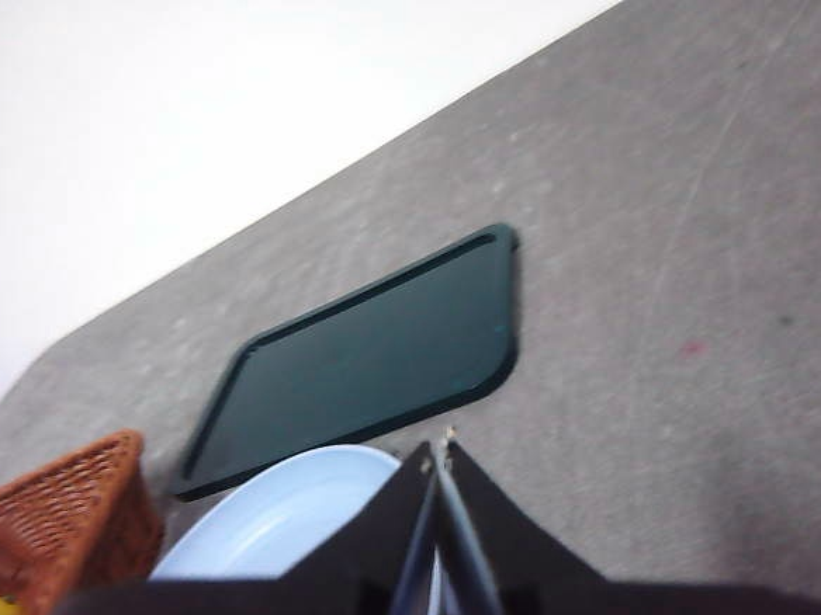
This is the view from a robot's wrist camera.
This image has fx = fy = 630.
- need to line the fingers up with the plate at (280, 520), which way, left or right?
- Left
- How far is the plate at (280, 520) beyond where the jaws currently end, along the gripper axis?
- 18.4 cm
